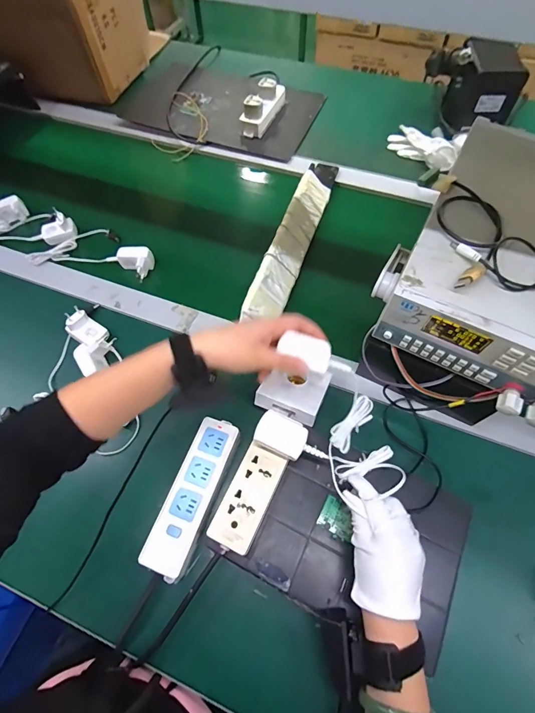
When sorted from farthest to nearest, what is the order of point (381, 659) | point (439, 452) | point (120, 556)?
point (439, 452) → point (120, 556) → point (381, 659)

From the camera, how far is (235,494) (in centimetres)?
43.8

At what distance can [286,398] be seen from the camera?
1.643 feet

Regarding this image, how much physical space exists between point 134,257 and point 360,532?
1.851 feet

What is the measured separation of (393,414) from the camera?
53.1cm

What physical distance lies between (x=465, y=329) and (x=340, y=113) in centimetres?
111.6

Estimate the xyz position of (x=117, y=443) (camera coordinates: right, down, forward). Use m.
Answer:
(-0.215, 0.125, 0.521)

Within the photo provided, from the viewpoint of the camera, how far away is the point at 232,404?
0.506m

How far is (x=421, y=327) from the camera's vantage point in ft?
1.310

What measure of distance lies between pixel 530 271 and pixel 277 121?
718 mm

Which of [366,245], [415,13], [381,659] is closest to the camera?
[381,659]

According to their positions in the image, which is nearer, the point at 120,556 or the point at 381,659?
the point at 381,659

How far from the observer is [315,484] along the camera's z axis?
1.535ft

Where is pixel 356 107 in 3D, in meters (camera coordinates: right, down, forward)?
(0.284, -0.793, 1.154)

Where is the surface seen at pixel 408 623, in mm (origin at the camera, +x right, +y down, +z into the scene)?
(139, 264, 359)

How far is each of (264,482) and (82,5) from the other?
3.406 feet

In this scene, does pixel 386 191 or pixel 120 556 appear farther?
pixel 386 191

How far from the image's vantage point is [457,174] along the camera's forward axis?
457 millimetres

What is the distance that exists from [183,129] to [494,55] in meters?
0.655

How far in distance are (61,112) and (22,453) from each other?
37.71 inches

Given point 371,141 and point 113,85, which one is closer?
point 113,85

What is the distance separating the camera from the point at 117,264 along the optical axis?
26.79 inches

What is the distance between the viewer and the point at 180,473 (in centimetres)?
47.3
